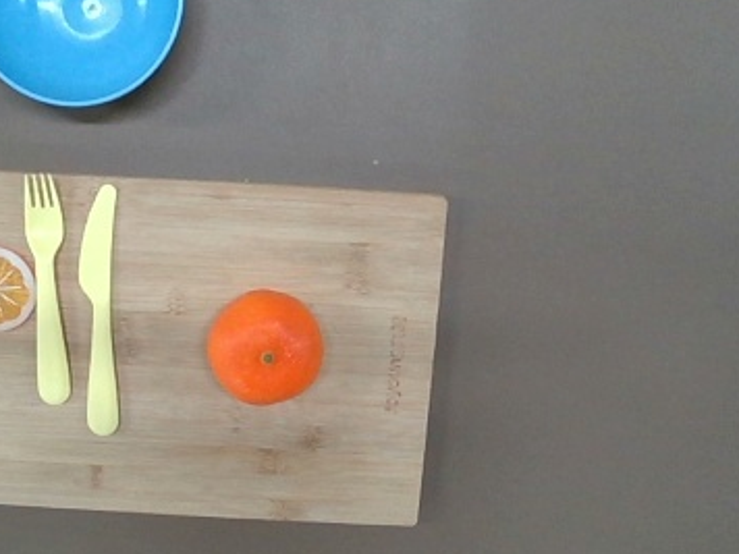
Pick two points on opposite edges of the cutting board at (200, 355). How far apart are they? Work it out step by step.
Physical size ≈ 23.8 cm
Opposite edges: (192, 516), (209, 182)
Size in the image = √((209 - 192)² + (516 - 182)²) = 334 px
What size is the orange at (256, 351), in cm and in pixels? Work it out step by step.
Physical size ≈ 7.3 cm
Opposite edges: (212, 374), (316, 322)
Size in the image = √((316 - 212)² + (374 - 322)²) = 116 px
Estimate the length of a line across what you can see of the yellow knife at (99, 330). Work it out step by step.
Physical size ≈ 17.0 cm
Opposite edges: (98, 189), (100, 434)
Size in the image = √((100 - 98)² + (434 - 189)²) = 245 px
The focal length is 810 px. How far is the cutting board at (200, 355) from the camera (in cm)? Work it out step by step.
Distance = focal length · physical size / size in the image = 810 · 23.8 / 334 = 57.7 cm
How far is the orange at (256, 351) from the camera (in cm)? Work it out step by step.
Distance = focal length · physical size / size in the image = 810 · 7.3 / 116 = 51.0 cm
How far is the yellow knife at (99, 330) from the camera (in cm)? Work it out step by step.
Distance = focal length · physical size / size in the image = 810 · 17.0 / 245 = 56.2 cm
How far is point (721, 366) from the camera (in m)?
0.573
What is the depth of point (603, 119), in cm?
54.4
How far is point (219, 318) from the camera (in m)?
0.521
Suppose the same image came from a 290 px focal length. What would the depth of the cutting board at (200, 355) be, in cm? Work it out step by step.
Distance = focal length · physical size / size in the image = 290 · 23.8 / 334 = 20.7 cm
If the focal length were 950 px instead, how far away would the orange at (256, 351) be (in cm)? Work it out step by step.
Distance = focal length · physical size / size in the image = 950 · 7.3 / 116 = 59.8 cm
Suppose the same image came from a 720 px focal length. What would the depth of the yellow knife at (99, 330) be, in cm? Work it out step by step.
Distance = focal length · physical size / size in the image = 720 · 17.0 / 245 = 50.0 cm
